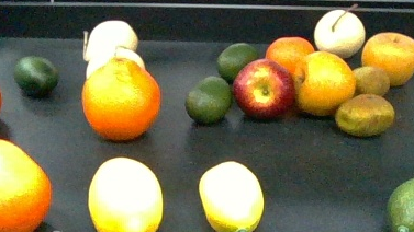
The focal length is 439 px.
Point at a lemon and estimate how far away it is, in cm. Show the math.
Pixel: (125, 201)
Edge pixels: (88, 202), (163, 202)
Size in pixels = 163 − 88 = 75 px
Real size ≈ 6.7 cm
Distance from the camera = focal length × real size ÷ size in pixels = 439 × 6.7 ÷ 75 = 39.2 cm
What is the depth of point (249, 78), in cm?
61.0
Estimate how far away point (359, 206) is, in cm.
45.5
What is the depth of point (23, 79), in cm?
67.6
